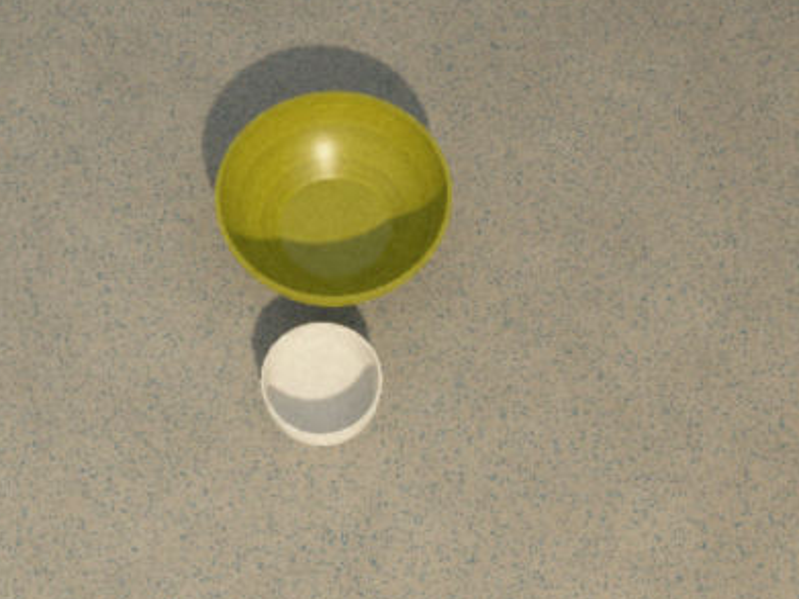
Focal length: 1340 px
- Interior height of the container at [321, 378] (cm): 2.3 cm
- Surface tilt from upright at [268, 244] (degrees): 52 deg
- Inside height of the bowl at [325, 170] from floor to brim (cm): 4.0 cm
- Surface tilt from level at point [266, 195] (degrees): 40 deg
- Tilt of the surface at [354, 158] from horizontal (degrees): 40 deg
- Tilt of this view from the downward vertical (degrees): 24 deg
